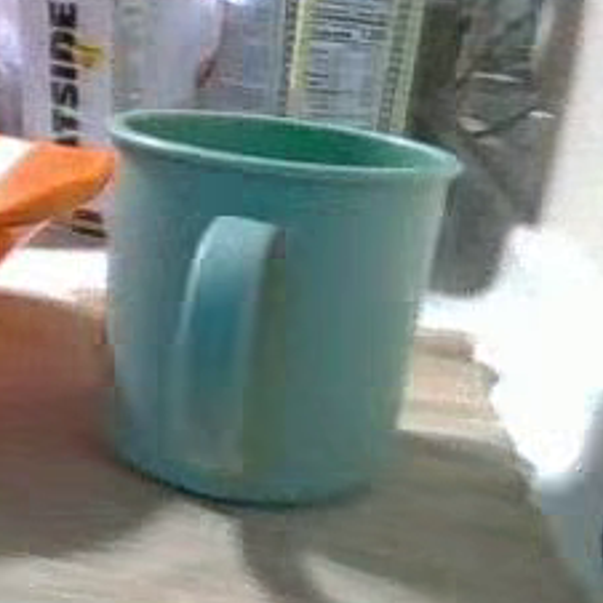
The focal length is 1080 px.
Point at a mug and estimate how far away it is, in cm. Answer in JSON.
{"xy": [268, 300], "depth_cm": 21.5}
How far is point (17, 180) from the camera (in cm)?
34.8
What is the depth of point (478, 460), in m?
0.28
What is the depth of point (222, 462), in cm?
22.7
